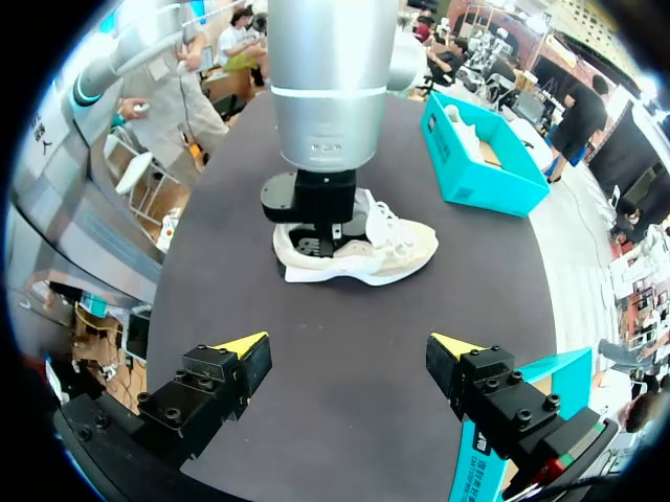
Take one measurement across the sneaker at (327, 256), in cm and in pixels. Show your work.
Actual size ≈ 23.7 cm
Edges: (283, 276), (410, 220)
Apparent size = sqrt((410 - 283)^2 + (276 - 220)^2) = 139 px
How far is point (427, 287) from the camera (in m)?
0.399
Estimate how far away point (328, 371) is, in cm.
32.4
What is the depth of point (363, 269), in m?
0.347
